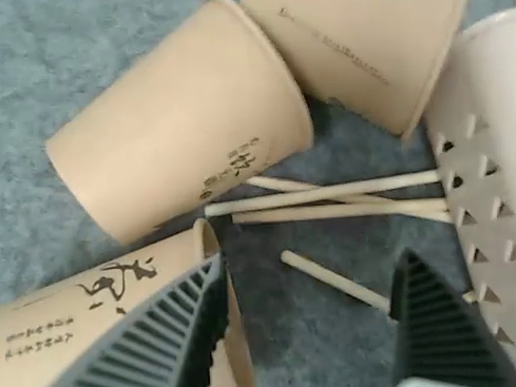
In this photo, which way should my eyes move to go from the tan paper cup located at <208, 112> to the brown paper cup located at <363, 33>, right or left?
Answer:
right
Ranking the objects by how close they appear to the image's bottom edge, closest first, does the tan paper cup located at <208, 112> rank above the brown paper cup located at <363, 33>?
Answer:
yes
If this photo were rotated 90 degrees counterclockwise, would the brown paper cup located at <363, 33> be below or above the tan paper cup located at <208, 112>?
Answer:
above
